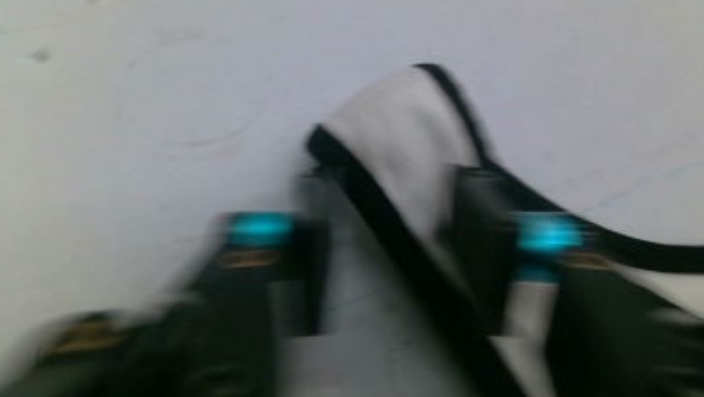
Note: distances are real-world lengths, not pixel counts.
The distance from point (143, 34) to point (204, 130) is five centimetres.
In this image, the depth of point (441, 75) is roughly fifteen centimetres.
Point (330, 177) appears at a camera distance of ten centimetres.
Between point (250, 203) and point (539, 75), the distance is thirteen centimetres.
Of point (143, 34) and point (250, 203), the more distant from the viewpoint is point (143, 34).
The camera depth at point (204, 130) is thirteen centimetres.
